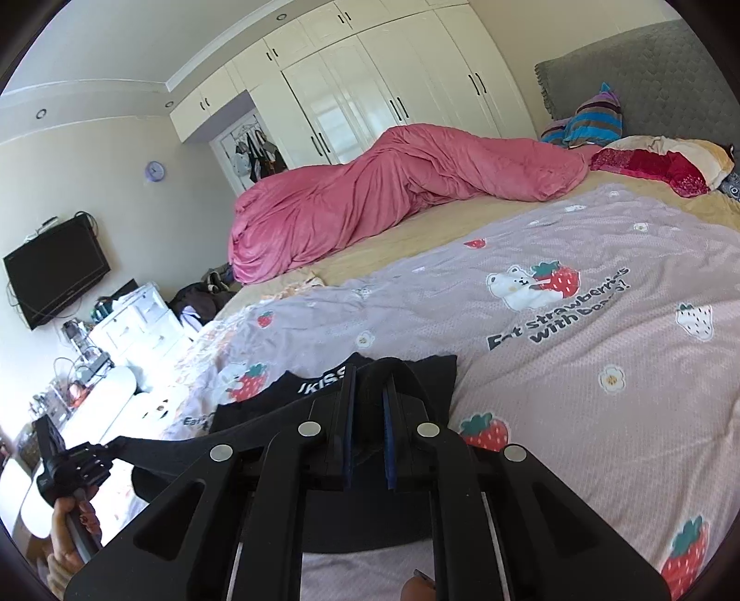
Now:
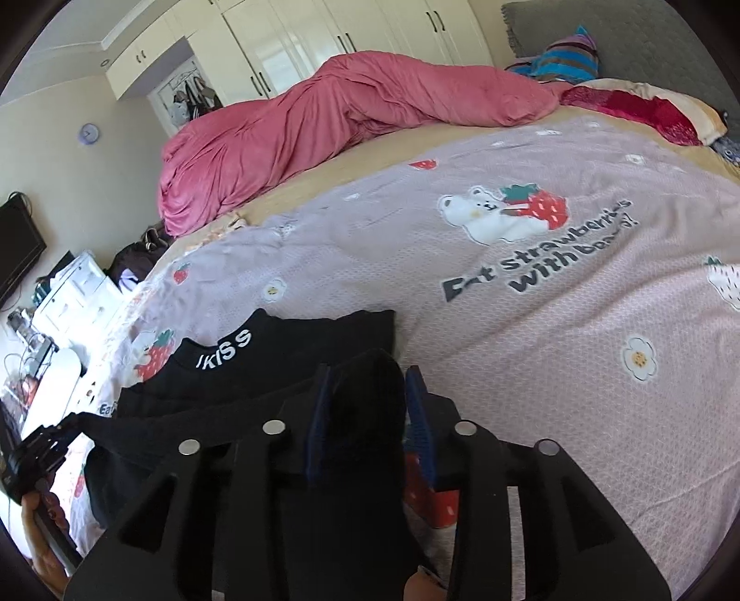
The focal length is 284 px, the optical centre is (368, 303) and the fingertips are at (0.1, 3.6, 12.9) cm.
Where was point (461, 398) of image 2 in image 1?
[490, 408]
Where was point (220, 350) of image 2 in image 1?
[324, 380]
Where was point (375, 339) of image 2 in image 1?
[443, 373]
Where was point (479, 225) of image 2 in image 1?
[514, 297]
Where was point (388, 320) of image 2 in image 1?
[453, 361]
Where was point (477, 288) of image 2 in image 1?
[510, 341]
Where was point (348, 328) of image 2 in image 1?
[425, 367]
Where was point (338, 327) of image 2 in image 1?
[418, 366]
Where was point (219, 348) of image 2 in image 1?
[323, 378]
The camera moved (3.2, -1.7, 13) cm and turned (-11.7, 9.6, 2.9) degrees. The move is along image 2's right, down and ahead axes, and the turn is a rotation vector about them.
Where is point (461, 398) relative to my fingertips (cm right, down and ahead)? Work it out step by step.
Same point in image 1: (490, 408)
Lens distortion: too large to triangulate
Depth by eye ≈ 16.6 cm
Right of the camera ≈ 5.9 cm
Down from the camera ≈ 6.0 cm
Offset = (right, down, depth) - fingertips = (5.9, 6.0, 16.6) - (0.1, 3.6, 12.9) = (5.8, 2.4, 3.7) cm
Would the fingertips close on that exact spot? no
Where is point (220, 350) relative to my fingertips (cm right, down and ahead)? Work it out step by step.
Same point in image 1: (324, 380)
Lens distortion: too large to triangulate
Depth by eye ≈ 28.1 cm
Right of the camera ≈ -16.3 cm
Down from the camera ≈ 5.3 cm
Offset = (right, down, depth) - fingertips = (-16.3, 5.3, 28.1) - (0.1, 3.6, 12.9) = (-16.4, 1.7, 15.2) cm
Would the fingertips close on that exact spot? no
